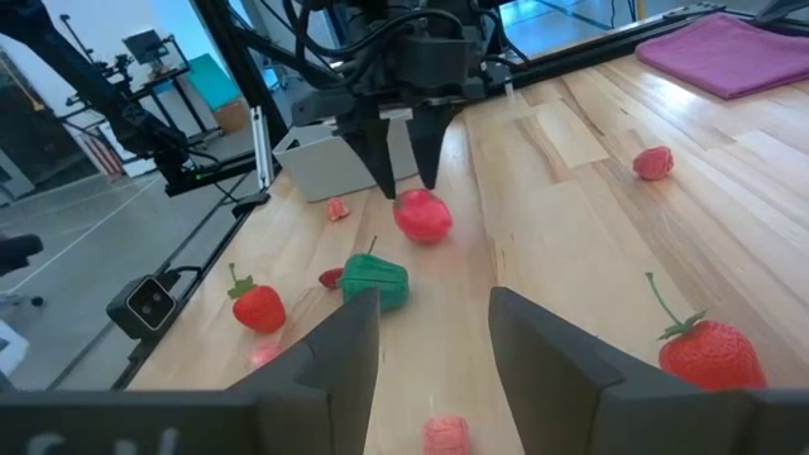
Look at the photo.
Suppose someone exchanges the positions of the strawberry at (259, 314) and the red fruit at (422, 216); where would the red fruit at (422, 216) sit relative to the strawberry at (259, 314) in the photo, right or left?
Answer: left
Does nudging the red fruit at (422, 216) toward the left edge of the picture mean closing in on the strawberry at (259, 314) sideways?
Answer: yes
